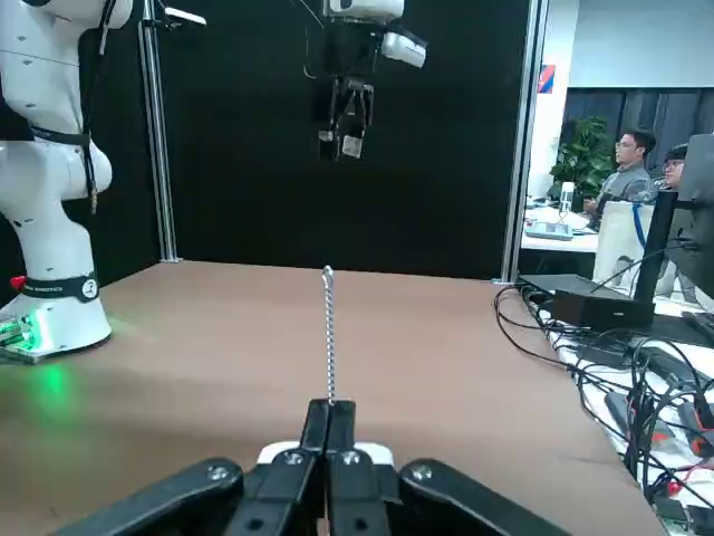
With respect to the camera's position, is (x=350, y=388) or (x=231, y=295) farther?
(x=231, y=295)

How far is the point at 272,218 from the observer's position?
1.400 meters

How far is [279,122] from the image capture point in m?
1.314

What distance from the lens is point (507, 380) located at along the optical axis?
0.779 m

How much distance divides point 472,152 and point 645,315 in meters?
0.620

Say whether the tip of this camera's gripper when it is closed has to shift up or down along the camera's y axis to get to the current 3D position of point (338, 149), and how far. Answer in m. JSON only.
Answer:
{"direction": "up", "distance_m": 0.238}

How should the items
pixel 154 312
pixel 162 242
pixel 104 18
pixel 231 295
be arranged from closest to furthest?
pixel 104 18
pixel 154 312
pixel 231 295
pixel 162 242

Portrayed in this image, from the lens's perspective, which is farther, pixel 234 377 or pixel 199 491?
pixel 234 377

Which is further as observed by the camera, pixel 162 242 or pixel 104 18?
pixel 162 242

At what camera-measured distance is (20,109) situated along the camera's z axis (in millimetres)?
708

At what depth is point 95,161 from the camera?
0.827 m

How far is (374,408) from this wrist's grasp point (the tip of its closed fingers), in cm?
55.2

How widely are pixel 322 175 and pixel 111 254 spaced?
0.654m

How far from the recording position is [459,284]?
1.310 meters

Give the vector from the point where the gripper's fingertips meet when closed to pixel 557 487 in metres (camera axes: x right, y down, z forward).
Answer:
(0.255, 0.215, 0.376)

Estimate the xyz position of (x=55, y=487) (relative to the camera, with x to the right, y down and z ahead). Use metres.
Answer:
(-0.358, 0.257, 0.506)

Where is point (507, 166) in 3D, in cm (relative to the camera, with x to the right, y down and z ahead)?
(43.3, -30.0, 125.6)

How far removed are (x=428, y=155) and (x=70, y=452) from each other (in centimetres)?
109.1

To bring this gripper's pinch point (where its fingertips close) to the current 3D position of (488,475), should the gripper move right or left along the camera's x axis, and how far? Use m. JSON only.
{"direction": "right", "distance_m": 0.174}

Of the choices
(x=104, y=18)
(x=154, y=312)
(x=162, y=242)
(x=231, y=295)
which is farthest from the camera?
(x=162, y=242)

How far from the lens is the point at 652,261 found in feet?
3.379

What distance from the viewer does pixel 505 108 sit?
1.216m

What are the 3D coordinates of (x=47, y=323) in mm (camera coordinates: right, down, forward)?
(-572, 98, 788)

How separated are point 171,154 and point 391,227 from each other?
74.5 centimetres

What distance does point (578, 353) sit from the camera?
880 mm

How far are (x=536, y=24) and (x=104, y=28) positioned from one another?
1033 mm

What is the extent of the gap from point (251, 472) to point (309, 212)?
129.2 cm
